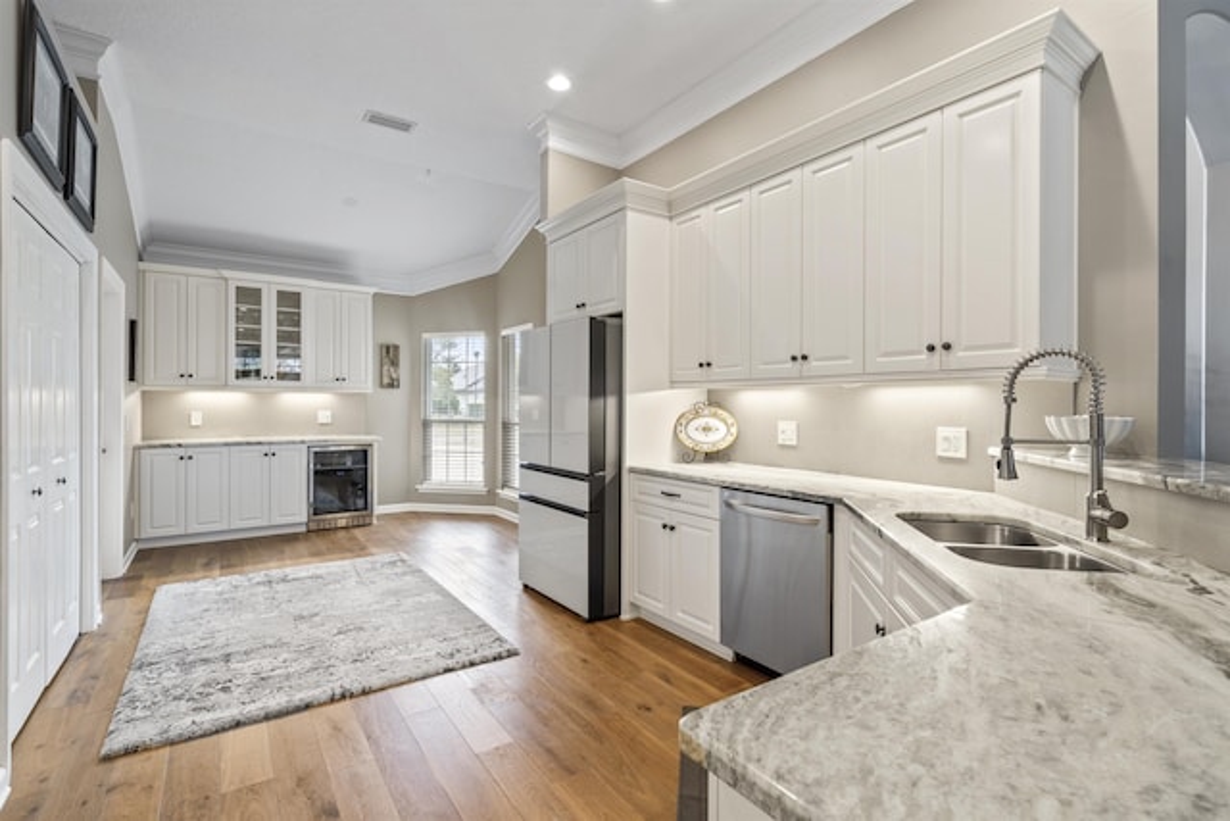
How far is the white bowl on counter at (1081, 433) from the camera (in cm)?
193.0
